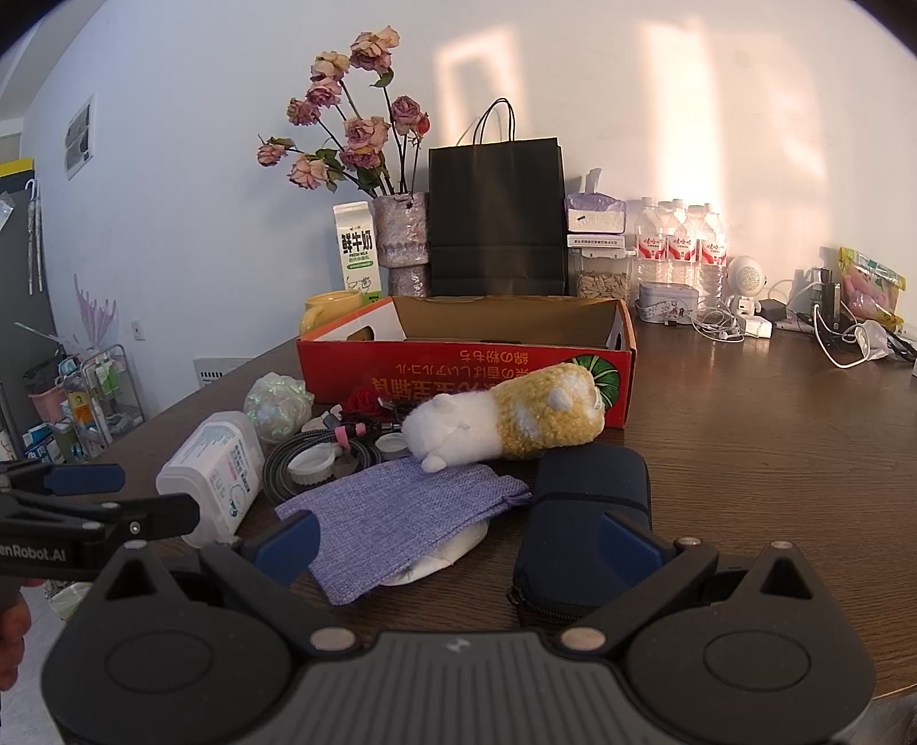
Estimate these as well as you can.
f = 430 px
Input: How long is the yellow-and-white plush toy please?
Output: 13.0 cm
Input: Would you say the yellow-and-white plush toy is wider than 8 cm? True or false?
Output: false
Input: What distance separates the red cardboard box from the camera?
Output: 38.0 cm
